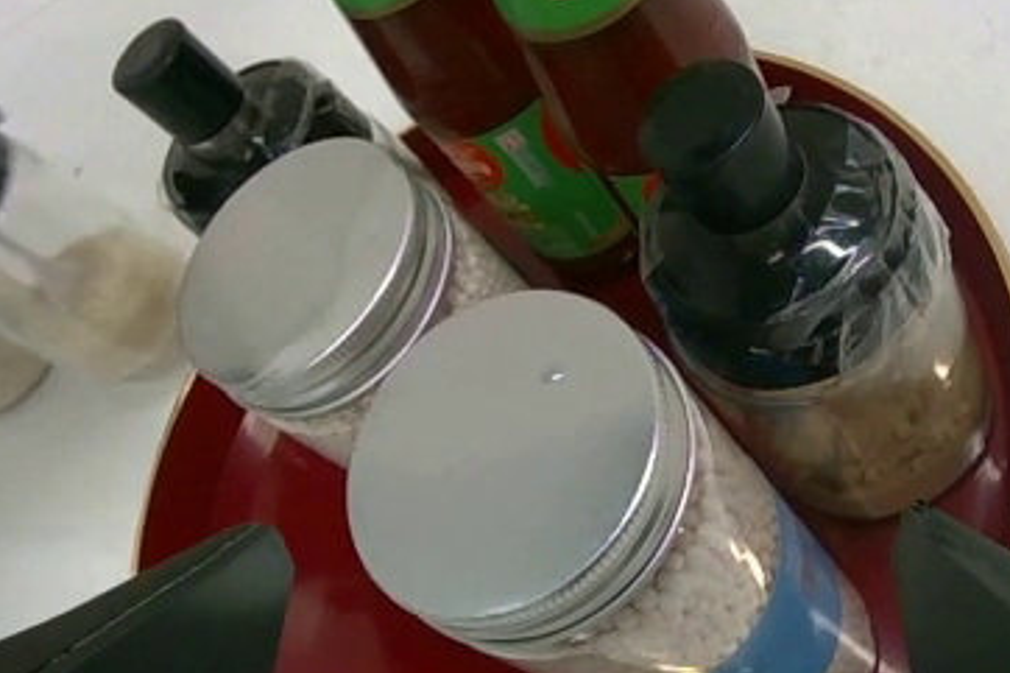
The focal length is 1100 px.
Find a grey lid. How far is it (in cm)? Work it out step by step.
Position in the image: (523, 453)
Edges: (444, 626), (603, 309)
Apparent span = √((603 − 444)² + (626 − 309)²) = 355 px
Actual span ≈ 5.5 cm
Depth = focal length × actual span ÷ apparent span = 1100 × 5.5 ÷ 355 = 17.0 cm
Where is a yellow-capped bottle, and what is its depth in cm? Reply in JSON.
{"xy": [609, 6], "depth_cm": 23.6}
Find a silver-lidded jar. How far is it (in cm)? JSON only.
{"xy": [548, 501], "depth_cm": 16.5}
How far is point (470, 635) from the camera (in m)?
0.17
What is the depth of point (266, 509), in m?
0.40
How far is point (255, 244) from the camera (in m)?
0.22
